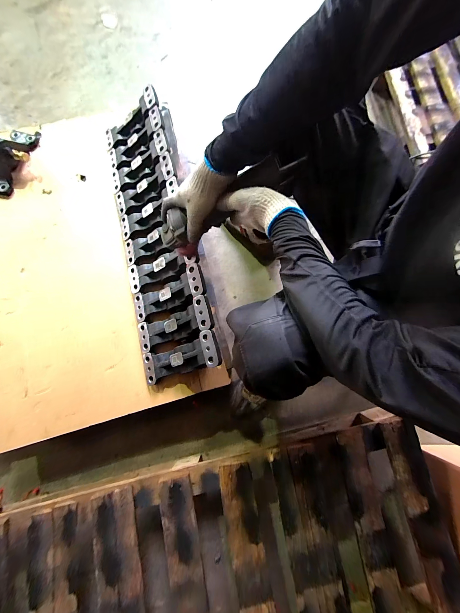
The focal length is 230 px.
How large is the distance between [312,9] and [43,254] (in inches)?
66.21

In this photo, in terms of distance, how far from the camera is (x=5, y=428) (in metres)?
0.564

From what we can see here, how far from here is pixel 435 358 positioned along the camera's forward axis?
18.6cm

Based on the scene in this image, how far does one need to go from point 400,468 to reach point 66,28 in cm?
196.3

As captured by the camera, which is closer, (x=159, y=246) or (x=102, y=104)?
(x=159, y=246)

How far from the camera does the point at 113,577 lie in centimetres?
54.1

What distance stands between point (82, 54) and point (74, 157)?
0.581 meters

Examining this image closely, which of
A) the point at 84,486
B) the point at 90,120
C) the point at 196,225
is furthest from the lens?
the point at 90,120

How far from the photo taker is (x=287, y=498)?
0.589m

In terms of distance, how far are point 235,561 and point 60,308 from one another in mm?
809

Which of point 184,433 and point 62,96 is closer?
point 184,433

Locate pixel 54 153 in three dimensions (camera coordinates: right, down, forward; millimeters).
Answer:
(-558, -485, 732)

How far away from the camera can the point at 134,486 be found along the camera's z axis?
578mm

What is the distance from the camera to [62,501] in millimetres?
559

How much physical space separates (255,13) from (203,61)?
1.098 ft

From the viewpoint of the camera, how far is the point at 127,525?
578 mm

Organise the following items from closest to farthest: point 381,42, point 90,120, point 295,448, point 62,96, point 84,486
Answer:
point 381,42 → point 295,448 → point 84,486 → point 90,120 → point 62,96

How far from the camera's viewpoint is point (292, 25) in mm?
1117

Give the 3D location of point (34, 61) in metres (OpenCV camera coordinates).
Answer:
(-0.783, -0.983, 0.923)

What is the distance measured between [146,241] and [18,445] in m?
0.599

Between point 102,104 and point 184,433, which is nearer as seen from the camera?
point 184,433

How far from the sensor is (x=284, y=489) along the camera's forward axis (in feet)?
1.964

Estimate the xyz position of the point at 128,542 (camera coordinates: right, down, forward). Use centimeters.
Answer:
(-25.3, 58.7, 57.4)
